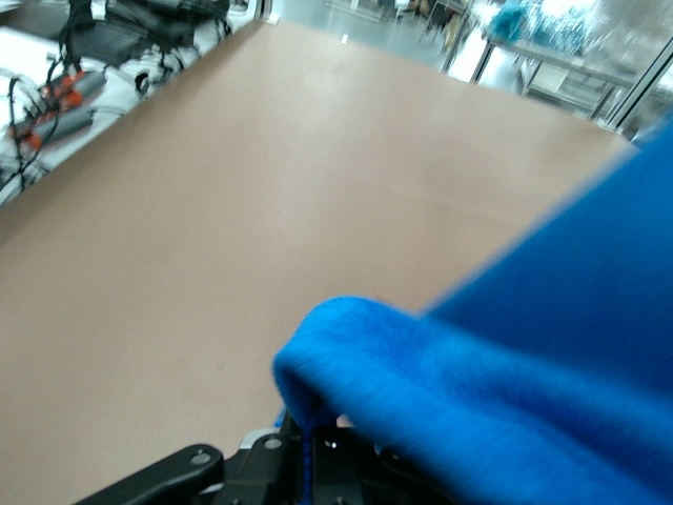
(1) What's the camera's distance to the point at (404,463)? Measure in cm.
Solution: 10.3
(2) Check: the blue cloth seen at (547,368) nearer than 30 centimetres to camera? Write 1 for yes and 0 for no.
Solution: 1
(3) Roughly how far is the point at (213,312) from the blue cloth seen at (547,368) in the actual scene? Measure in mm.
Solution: 368
